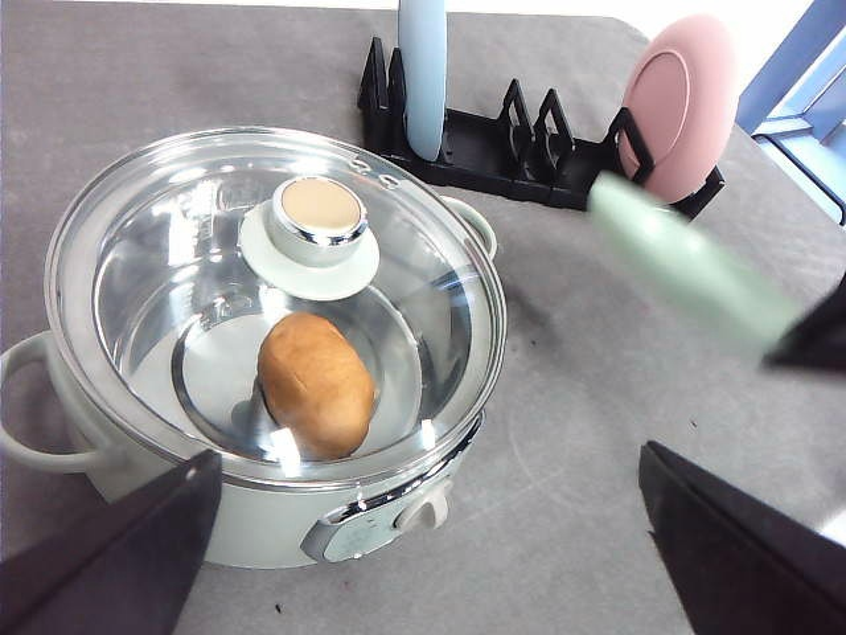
Query: Please work out how wide the potato at (315, 380) is. [inches]
Result: 3 inches
Query: Work out how far the potato at (315, 380) is from the camera's viewpoint. [inches]
Result: 13 inches
